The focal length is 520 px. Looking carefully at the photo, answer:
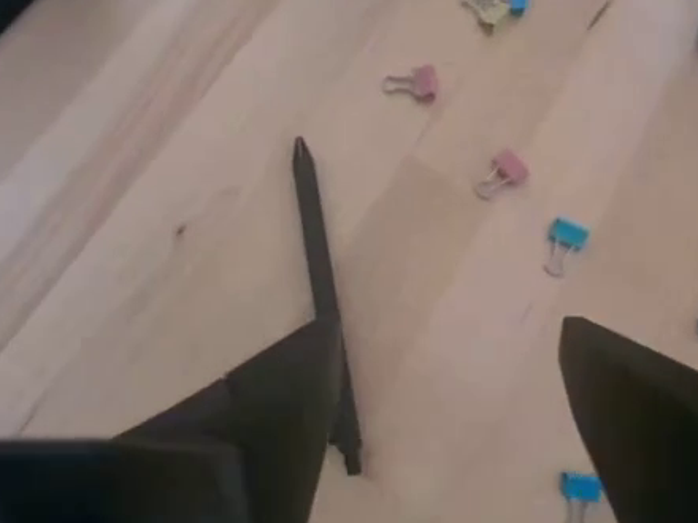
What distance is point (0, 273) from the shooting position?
0.232 meters

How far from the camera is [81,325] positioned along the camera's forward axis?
227 millimetres

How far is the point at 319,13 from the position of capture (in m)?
0.258

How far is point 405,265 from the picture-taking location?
22.9cm

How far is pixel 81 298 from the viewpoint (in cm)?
22.9

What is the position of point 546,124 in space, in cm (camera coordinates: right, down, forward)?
(9.7, -6.7, 24.4)

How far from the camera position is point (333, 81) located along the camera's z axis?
25.0 cm

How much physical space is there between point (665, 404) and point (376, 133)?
197 mm

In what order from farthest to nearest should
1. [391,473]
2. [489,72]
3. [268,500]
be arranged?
[489,72]
[391,473]
[268,500]

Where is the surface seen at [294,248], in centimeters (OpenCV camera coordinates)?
(-2.3, -0.6, 23.1)

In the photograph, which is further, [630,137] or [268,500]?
[630,137]

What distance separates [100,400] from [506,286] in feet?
0.584

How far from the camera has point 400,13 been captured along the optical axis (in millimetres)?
257

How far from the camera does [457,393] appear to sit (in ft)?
0.709

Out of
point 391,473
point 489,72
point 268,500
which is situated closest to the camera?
point 268,500

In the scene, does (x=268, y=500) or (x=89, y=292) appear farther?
(x=89, y=292)

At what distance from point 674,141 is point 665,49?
0.051 m

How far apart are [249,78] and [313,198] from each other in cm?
6.9

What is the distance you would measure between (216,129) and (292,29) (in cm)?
6.3

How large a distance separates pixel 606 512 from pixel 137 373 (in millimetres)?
205

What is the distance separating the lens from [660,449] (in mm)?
69

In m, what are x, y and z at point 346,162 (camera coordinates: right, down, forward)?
(0.000, -0.046, 0.241)

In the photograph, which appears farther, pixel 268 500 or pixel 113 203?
pixel 113 203
